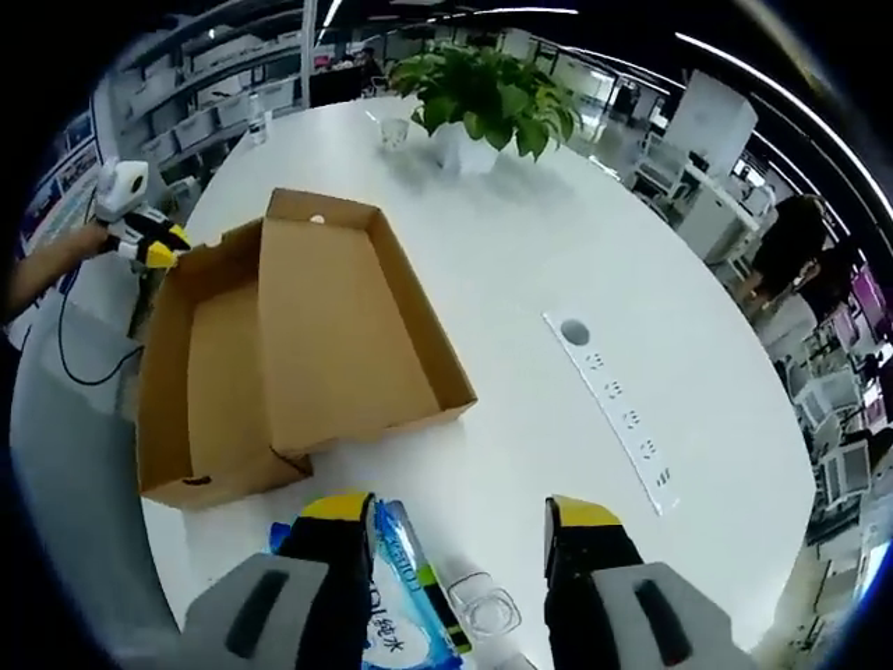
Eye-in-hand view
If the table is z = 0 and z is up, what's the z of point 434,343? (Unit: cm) 3.6
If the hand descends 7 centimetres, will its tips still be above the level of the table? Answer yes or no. yes
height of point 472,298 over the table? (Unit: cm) 0.0
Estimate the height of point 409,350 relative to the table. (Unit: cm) 1.5
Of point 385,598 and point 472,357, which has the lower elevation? point 472,357
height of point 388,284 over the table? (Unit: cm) 1.6
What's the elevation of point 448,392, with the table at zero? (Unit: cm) 2.6
